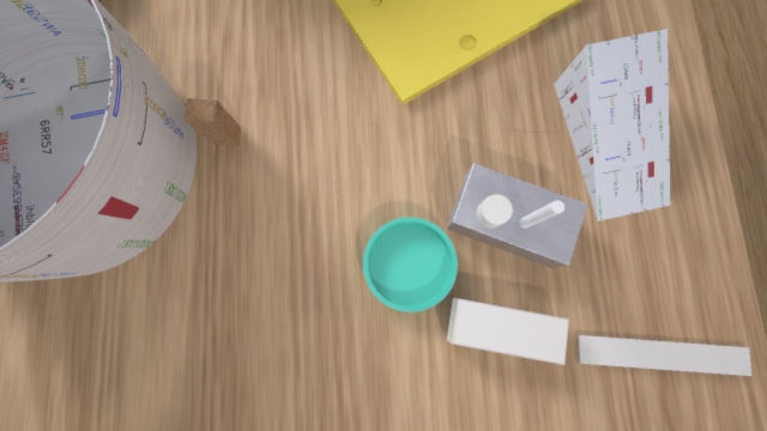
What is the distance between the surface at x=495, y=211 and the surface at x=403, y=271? 8.5cm
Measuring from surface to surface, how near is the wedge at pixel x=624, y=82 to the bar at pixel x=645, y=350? 9.0cm
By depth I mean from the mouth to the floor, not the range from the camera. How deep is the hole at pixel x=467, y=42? 0.4cm
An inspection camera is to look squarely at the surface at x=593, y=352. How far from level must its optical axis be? 90 deg
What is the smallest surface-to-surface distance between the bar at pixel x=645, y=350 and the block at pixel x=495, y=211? 5.3cm
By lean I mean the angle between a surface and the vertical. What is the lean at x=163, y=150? 4 deg
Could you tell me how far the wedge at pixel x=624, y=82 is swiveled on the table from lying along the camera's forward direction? 13 deg
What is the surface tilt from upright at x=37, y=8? 4 deg
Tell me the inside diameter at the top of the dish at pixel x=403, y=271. 6.4cm
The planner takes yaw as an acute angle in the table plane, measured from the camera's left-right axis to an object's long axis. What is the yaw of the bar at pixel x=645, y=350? 4 deg
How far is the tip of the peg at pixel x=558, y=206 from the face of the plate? 5.8cm
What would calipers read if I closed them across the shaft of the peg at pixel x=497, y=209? 2.1cm
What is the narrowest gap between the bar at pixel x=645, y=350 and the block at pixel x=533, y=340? 1.8cm
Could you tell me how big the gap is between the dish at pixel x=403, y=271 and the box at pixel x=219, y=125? 13.6cm
